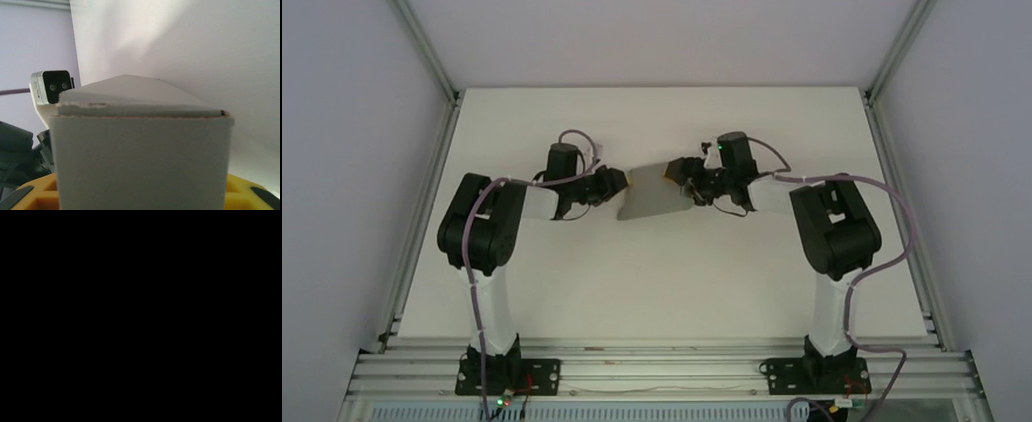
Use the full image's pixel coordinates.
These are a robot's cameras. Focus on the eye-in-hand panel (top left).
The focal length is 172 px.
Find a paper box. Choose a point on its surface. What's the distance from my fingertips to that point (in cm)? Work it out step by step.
Where the fingertips would meet: at (142, 169), depth ≈ 9.4 cm
Paper box: at (140, 158), depth ≈ 4.8 cm
Forward = object depth − fingertip depth = 4.8 − 9.4 = -4.6 cm
Right of the fingertips ≈ -0.1 cm
Down from the fingertips ≈ -2.1 cm
Straight-line distance = √(forward² + right² + down²) = √((-4.6)² + (-0.1)² + (-2.1)²) = 5.1 cm
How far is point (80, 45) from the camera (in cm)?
57.5
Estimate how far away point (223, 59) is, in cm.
11.9
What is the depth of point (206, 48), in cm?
13.0
